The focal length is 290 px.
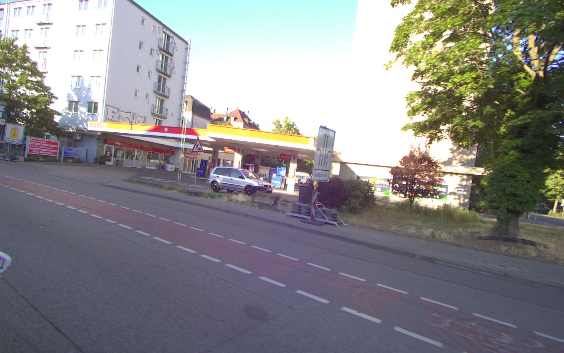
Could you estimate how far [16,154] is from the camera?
2753 centimetres

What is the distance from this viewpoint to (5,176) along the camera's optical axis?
555 inches

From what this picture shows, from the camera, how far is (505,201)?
9.89 m

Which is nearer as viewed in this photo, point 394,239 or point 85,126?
point 394,239

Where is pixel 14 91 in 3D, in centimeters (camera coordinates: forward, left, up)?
(2950, 2738, 906)

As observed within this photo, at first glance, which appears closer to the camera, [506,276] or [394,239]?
[506,276]

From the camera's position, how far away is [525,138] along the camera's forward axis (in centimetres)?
999

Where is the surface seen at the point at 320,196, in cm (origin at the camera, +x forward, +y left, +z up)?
(1251, -163, -50)

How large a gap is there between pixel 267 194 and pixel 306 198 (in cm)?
198

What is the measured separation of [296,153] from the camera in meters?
25.3

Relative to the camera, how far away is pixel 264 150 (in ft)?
97.3

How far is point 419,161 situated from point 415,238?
7728 millimetres

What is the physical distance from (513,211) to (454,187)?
1973 cm

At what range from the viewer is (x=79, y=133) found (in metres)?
31.9

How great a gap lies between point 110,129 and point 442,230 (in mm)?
30257

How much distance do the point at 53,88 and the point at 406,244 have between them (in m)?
42.0

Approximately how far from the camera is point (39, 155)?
30.0m

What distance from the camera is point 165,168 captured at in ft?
135

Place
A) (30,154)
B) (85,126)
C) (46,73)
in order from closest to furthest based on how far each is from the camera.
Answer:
1. (30,154)
2. (85,126)
3. (46,73)

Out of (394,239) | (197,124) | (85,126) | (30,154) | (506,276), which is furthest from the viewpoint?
(197,124)

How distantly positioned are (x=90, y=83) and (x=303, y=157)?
82.0 ft

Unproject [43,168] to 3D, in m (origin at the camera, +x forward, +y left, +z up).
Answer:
(22.00, 18.22, 1.18)

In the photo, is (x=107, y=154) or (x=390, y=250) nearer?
(x=390, y=250)
